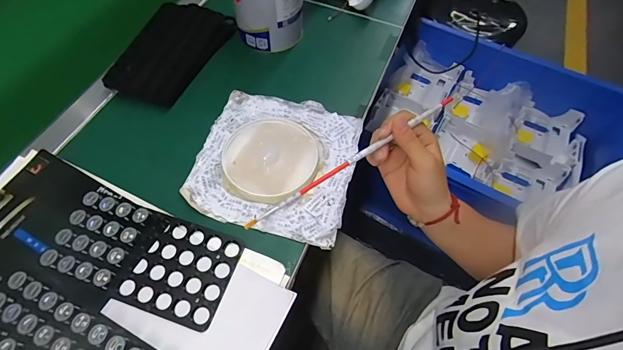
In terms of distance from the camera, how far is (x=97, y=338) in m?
0.334

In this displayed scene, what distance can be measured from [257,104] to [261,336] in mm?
308

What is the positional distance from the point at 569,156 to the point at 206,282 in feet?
2.637

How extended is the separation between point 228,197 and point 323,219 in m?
0.119

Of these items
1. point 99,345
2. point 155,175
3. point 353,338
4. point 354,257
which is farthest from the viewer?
point 354,257

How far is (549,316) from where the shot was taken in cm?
26.6

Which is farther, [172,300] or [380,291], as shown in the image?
[380,291]

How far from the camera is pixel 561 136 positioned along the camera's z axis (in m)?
0.882

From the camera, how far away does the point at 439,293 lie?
0.530 m

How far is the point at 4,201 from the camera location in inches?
16.37

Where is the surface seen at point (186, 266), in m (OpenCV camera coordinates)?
(-0.134, 0.098, 0.381)

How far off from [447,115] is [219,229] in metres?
0.612

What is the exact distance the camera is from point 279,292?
0.367 metres

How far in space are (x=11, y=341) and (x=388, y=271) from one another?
46.6 centimetres

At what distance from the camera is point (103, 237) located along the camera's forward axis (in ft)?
1.263

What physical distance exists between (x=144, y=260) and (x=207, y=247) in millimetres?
67

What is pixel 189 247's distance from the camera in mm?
391

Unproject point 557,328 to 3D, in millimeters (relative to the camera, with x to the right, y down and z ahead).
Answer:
(177, 111, 255)

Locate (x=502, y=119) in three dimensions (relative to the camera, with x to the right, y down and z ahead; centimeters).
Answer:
(42.3, -12.3, 78.4)

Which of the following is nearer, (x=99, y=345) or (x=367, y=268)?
(x=99, y=345)

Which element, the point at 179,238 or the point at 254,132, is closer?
the point at 179,238

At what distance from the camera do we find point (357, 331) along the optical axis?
0.524m

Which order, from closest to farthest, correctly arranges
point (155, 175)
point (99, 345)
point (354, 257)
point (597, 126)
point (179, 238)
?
point (99, 345)
point (179, 238)
point (155, 175)
point (354, 257)
point (597, 126)
